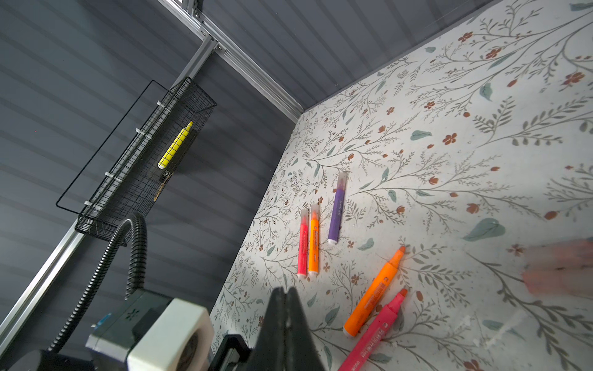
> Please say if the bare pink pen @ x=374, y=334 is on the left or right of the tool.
right
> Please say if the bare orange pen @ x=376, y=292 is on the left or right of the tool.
right
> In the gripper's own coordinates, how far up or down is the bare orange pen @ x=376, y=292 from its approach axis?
down: 13.3 cm
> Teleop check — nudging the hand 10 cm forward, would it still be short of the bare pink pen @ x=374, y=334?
no
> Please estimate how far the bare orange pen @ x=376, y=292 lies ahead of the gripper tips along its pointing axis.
10.5 cm
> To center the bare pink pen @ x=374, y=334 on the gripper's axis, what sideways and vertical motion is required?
right: 9.5 cm, down: 15.3 cm
